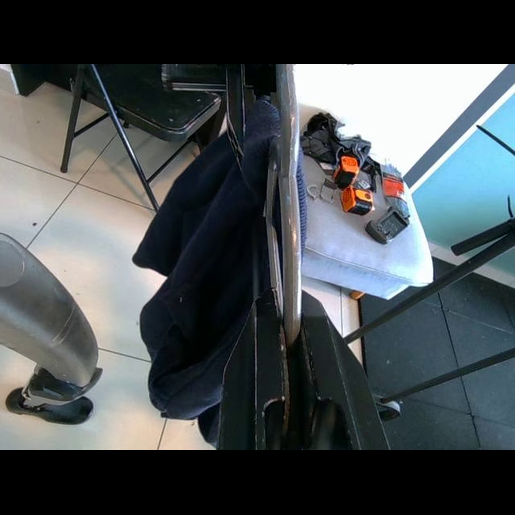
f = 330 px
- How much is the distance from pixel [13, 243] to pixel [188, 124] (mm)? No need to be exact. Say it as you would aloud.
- Six hundred thirty millimetres
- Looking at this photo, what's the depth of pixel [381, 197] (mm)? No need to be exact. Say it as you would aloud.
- One thousand fourteen millimetres
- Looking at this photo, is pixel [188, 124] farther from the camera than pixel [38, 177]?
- Nope
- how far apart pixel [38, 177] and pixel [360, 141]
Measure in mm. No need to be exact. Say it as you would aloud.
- One thousand fifty-five millimetres
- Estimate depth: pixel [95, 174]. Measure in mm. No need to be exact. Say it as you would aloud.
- One thousand one hundred forty-five millimetres
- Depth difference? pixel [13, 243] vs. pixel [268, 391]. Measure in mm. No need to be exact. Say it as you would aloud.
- Three hundred nine millimetres
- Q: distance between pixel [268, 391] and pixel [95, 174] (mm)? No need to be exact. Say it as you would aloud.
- One thousand two hundred sixty-three millimetres
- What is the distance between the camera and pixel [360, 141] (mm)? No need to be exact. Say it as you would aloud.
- One thousand fifty-eight millimetres
